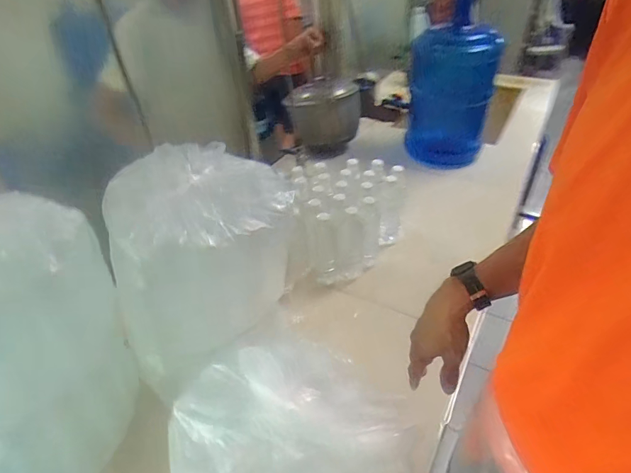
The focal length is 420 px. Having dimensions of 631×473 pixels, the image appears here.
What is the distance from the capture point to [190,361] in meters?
0.59

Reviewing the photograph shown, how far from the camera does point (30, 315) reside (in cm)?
46.4

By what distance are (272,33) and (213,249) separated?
2.31 m

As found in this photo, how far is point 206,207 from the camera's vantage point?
1.734 feet

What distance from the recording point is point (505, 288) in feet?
1.69

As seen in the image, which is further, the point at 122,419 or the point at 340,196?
the point at 340,196

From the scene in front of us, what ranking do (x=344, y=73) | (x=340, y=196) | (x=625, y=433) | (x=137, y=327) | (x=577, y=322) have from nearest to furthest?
1. (x=625, y=433)
2. (x=577, y=322)
3. (x=137, y=327)
4. (x=340, y=196)
5. (x=344, y=73)

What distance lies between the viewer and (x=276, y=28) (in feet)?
7.86

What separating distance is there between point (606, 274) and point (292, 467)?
35.7 cm

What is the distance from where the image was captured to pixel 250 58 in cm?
147.0

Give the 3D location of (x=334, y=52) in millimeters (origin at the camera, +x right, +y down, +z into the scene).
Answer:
(85, -806, 1820)

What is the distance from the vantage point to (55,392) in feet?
1.68

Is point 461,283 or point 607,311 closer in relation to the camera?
point 607,311

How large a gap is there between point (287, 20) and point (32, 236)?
2.23 metres

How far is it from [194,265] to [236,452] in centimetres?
22.0

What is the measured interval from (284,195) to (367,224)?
14.70 inches

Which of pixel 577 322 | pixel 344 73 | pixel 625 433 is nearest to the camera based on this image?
pixel 625 433

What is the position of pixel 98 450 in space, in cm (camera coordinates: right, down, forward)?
(-30.2, 29.8, 58.0)

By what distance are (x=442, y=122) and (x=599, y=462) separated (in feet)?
3.95

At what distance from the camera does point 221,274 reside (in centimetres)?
54.8

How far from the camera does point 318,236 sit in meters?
0.87

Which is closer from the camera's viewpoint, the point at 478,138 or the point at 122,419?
the point at 122,419

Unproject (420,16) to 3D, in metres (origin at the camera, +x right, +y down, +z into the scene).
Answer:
(0.497, -1.046, 1.981)
